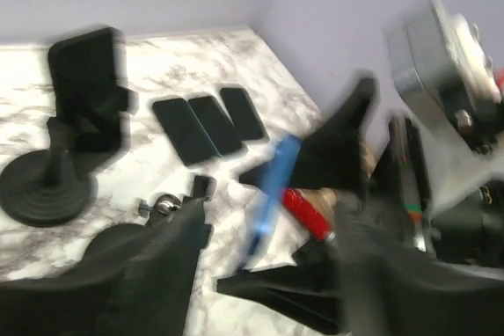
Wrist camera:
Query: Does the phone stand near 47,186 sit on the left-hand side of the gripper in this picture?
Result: yes
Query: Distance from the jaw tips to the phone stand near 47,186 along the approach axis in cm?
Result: 18.4
